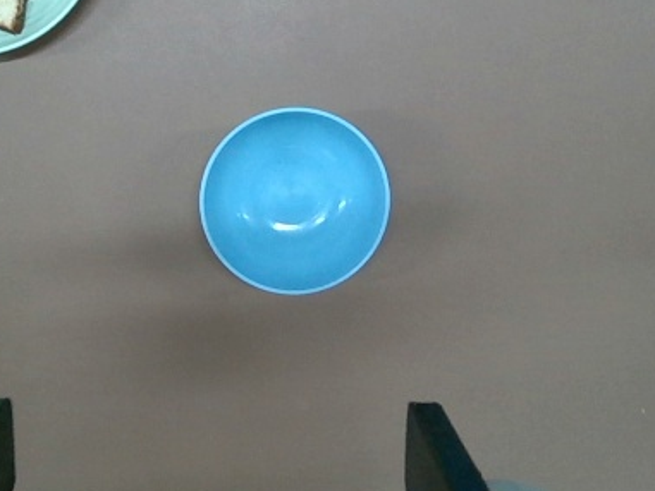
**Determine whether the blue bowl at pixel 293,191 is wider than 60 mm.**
yep

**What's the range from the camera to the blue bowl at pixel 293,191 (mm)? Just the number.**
512

